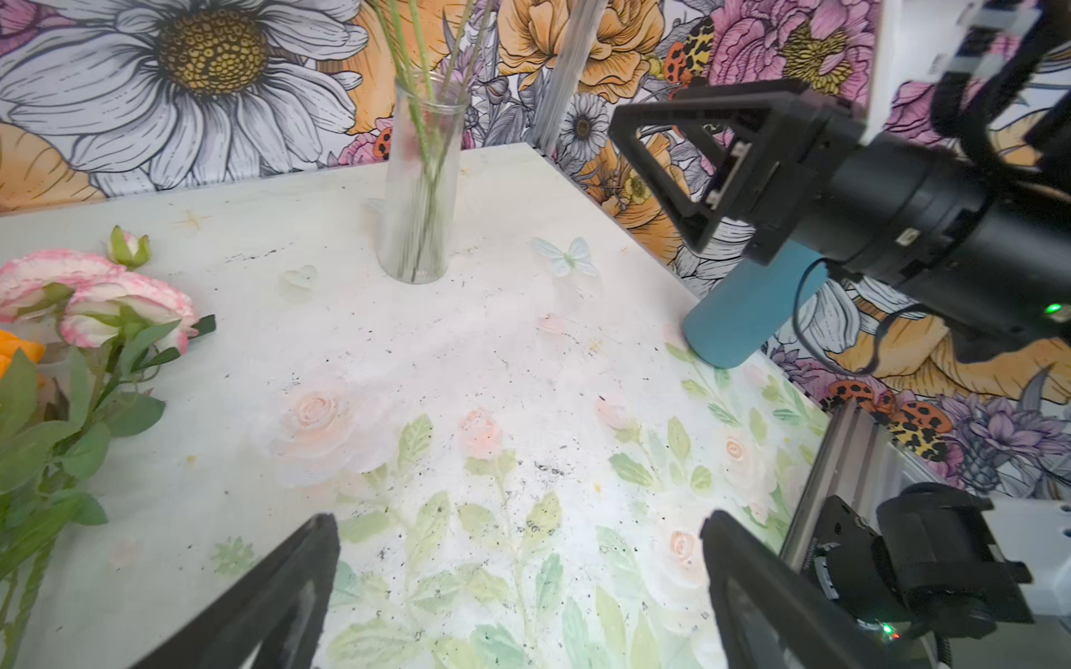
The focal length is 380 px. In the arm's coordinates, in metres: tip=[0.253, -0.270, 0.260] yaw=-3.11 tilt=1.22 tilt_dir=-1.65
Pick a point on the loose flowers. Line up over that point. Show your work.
Loose flowers: at (98, 347)
Spot straight below the gripper: (418, 639)
Gap right in the picture ≈ -0.281 m
Gap up in the picture ≈ 0.166 m
Picture right, in the arm's axes = (cos(yaw), sin(yaw)) = (cos(-3.11), sin(-3.11)) = (-1.000, -0.032)
Picture up, in the arm's axes = (-sin(yaw), cos(yaw)) = (0.032, -1.000)
Move = gap right × picture right + gap up × picture up = -0.281 × (-1.000, -0.032) + 0.166 × (0.032, -1.000) = (0.286, -0.157) m
Goal = tip + move = (0.253, -0.270) + (0.286, -0.157) = (0.539, -0.427) m
Distance to move = √(0.286² + (-0.157)²) = 0.326 m
Lined up before the move (within 0.02 m)? 0.326 ≥ 0.02, so no
